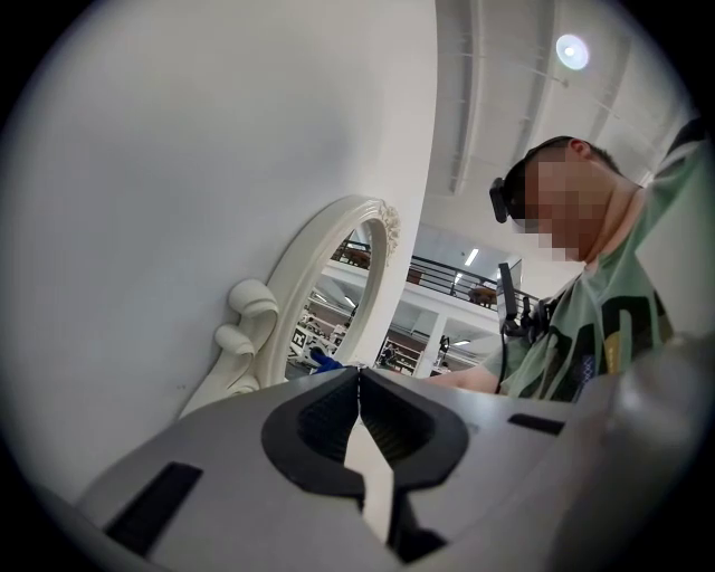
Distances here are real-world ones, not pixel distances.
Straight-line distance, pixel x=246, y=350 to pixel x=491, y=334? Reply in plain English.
About 16.7 ft apart.

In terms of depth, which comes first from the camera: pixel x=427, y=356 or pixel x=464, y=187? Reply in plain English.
Looks like pixel x=427, y=356.

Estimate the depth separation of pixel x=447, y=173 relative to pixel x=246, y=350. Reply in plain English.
Pixel x=447, y=173 sits 13.2 ft further back.

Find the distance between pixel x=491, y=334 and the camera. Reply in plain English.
Somewhere near 11.8 ft.

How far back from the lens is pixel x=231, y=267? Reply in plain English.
It's roughly 0.6 ft from the lens.

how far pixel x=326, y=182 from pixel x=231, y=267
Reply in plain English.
They're about 0.7 ft apart.

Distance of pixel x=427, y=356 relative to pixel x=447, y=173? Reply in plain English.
~17.2 ft

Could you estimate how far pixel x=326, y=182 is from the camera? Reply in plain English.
The camera is 0.9 ft from pixel x=326, y=182.

